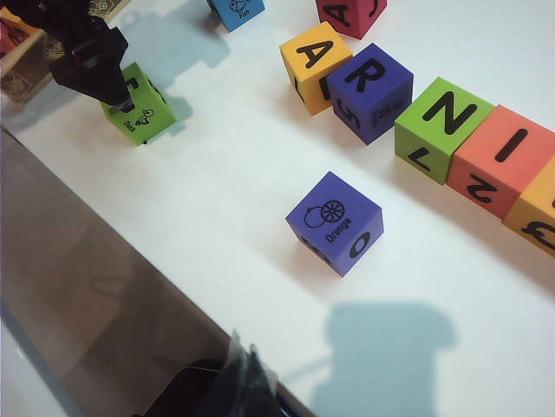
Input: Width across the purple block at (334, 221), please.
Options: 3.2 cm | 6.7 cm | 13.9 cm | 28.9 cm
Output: 6.7 cm
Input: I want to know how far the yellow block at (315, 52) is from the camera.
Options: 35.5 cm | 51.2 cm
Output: 35.5 cm
